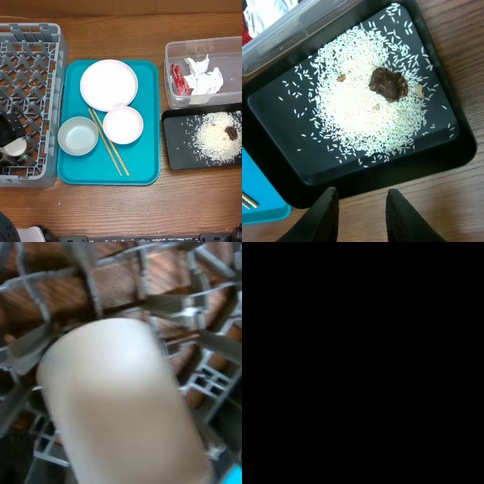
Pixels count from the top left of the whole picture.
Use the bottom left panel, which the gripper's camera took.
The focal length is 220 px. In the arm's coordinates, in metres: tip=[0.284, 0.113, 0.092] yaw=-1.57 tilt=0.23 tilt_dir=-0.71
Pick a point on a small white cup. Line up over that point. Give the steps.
Small white cup: at (117, 403)
Spot straight below the gripper: (136, 441)
Error right in the picture ~ -0.008 m
Error up in the picture ~ 0.017 m
Picture right, in the arm's axes = (cos(yaw), sin(yaw)) = (cos(-1.57), sin(-1.57)) = (0.001, -1.000)
Picture up, in the arm's axes = (-sin(yaw), cos(yaw)) = (1.000, 0.001)
Move = error right * picture right + error up * picture up = -0.008 * (0.001, -1.000) + 0.017 * (1.000, 0.001) = (0.017, 0.008) m
Target = tip + move = (0.284, 0.113) + (0.017, 0.008) = (0.301, 0.121) m
Distance to move = sqrt(0.017**2 + 0.008**2) = 0.019 m
Lined up to begin with (within 0.02 m)? 0.019 < 0.02, so yes
